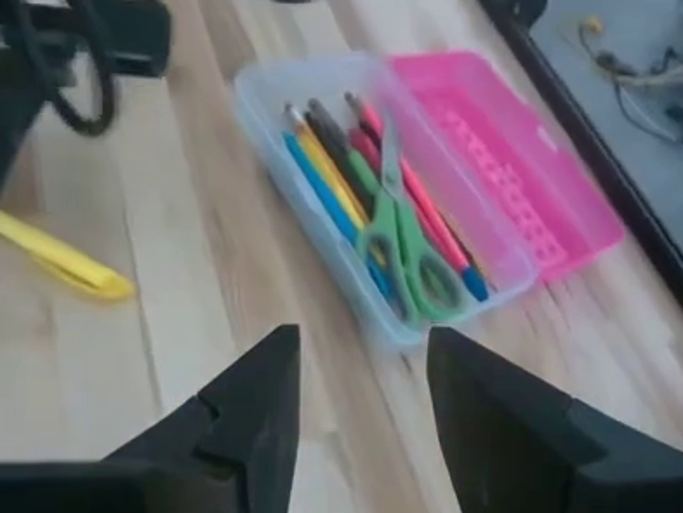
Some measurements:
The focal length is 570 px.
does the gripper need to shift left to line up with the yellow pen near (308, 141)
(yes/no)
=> yes
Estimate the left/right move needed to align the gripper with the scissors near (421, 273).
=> right: 2.3 inches
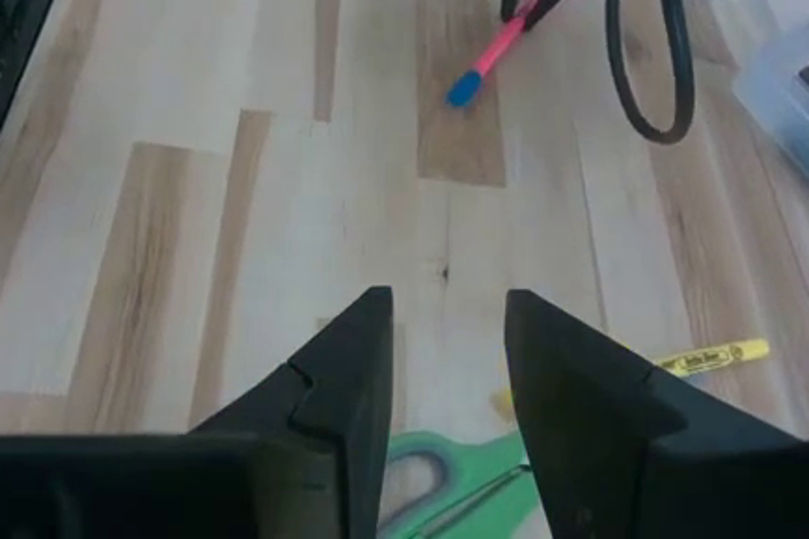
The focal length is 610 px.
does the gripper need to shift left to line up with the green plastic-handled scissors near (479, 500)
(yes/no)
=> no
